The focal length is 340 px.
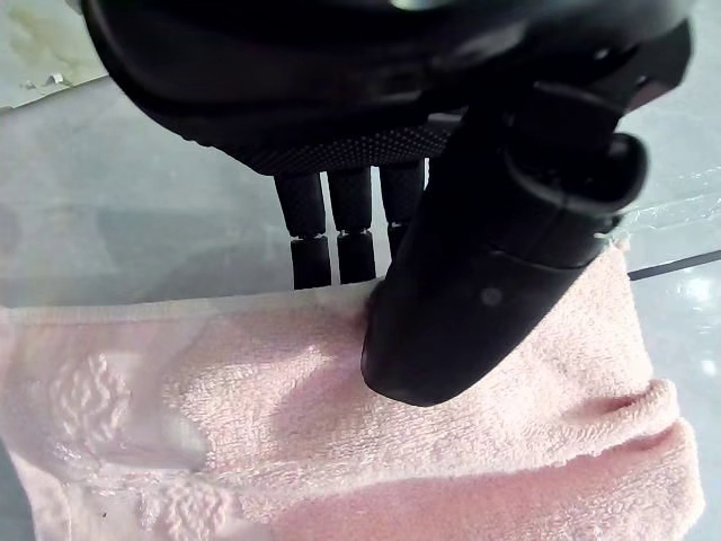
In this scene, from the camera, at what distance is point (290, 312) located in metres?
0.111

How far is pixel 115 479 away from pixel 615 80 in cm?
18.7

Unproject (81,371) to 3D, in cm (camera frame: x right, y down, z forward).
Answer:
(-11.0, 3.3, 12.7)

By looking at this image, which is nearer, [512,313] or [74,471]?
[512,313]

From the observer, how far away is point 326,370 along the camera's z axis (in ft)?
0.365

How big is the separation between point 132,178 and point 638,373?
28.1cm

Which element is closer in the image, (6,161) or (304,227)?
(304,227)

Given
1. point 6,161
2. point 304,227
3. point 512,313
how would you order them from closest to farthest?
point 512,313, point 304,227, point 6,161

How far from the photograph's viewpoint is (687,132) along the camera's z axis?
22.3 cm

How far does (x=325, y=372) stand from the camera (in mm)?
111

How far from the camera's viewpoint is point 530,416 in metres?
0.121

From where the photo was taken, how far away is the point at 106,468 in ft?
0.422

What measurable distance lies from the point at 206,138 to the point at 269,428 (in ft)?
0.306

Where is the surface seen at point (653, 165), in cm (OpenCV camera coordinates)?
(18.0, -7.8, 22.2)

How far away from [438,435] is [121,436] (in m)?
0.115

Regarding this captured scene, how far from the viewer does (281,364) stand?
0.363ft

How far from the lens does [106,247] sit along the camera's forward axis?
0.704ft

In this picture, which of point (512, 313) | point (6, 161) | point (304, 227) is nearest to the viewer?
point (512, 313)

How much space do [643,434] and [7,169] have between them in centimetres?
36.5

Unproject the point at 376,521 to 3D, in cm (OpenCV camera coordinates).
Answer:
(0.0, 8.8, 12.7)

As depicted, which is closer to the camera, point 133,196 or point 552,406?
point 552,406

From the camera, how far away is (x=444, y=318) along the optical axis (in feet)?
0.222

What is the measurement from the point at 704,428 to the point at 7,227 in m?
0.471
